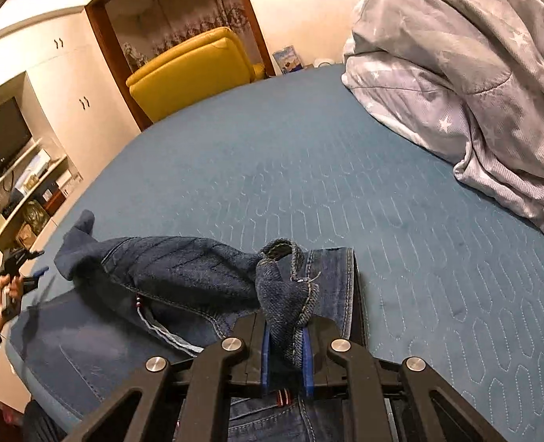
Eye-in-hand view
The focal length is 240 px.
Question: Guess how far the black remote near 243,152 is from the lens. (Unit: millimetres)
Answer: This image doesn't seem to have a black remote in it.

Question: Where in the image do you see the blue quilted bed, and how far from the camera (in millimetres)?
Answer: 361,180, 347 mm

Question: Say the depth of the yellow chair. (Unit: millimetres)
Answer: around 1320 mm

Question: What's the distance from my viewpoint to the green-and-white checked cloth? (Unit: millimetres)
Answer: I can't find the green-and-white checked cloth in this picture.

